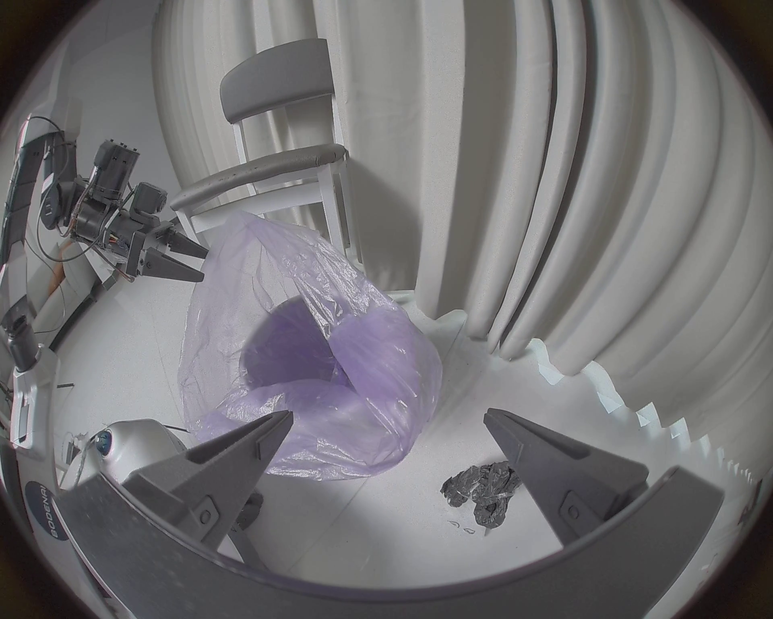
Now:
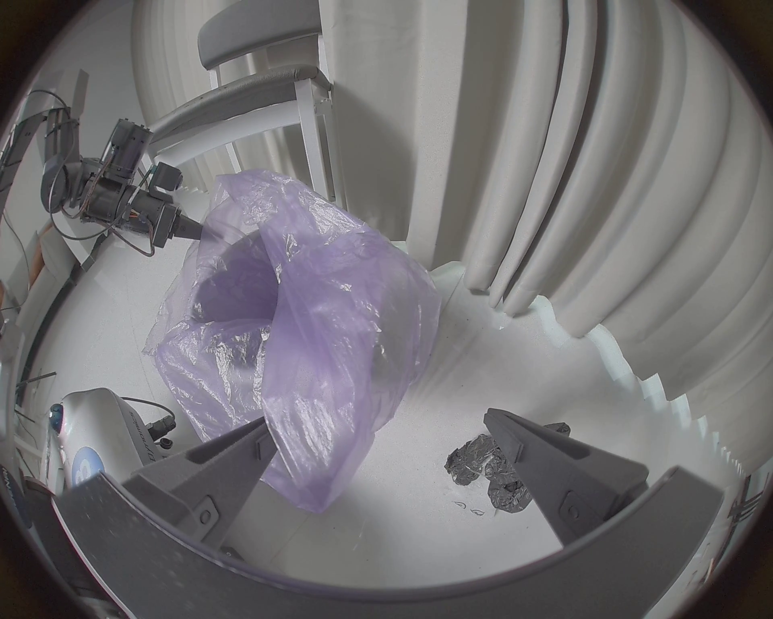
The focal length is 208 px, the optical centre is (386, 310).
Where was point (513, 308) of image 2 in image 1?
[510, 351]
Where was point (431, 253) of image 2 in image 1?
[436, 303]
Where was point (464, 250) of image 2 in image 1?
[465, 300]
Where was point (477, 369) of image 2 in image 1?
[475, 408]
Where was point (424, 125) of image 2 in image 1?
[428, 196]
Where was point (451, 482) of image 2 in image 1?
[446, 504]
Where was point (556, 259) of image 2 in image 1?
[543, 313]
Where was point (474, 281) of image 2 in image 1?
[474, 328]
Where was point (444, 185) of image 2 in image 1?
[445, 251]
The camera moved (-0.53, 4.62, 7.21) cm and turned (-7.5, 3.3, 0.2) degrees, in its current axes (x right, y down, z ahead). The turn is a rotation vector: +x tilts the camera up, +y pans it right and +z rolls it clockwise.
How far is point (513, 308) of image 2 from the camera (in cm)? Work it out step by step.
In image 1: (510, 351)
Lens distortion: too large to triangulate
Depth ~ 40.8 cm
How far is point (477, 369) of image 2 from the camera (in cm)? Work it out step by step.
In image 1: (475, 408)
Lens distortion: too large to triangulate
Depth ~ 37.7 cm
